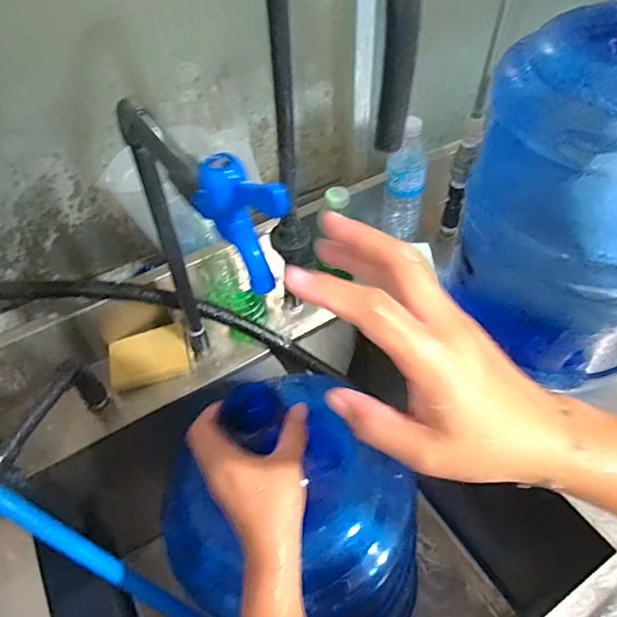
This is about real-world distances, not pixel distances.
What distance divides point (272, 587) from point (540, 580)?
62.9 centimetres

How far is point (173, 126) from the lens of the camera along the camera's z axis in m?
0.663

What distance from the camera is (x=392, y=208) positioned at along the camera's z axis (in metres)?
0.758

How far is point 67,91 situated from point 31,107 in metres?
0.048

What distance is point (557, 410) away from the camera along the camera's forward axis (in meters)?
0.239

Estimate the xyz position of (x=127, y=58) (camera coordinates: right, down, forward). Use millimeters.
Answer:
(-230, -319, 617)

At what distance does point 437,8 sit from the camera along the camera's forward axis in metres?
1.004

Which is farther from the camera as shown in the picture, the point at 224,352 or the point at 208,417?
the point at 224,352

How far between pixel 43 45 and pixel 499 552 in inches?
38.88

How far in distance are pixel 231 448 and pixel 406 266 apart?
232 millimetres

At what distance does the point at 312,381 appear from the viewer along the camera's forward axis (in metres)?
0.411

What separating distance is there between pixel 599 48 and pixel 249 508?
0.467 metres

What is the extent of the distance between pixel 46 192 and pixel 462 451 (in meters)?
0.638

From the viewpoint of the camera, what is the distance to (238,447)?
393mm

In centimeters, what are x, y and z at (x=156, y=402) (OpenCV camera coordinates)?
(-20.9, 12.9, 66.4)

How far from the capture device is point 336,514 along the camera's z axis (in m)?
0.740

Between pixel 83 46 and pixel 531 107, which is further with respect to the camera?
pixel 83 46

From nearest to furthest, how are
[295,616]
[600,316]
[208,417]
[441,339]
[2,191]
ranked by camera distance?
[441,339] < [295,616] < [208,417] < [600,316] < [2,191]

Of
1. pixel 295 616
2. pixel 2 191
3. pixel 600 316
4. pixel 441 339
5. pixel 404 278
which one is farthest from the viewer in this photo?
pixel 2 191

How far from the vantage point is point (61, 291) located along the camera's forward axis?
1.999ft

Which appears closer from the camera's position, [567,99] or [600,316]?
[567,99]

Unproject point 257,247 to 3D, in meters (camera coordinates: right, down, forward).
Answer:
(-0.032, -0.039, 0.308)

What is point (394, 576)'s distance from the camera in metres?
0.715
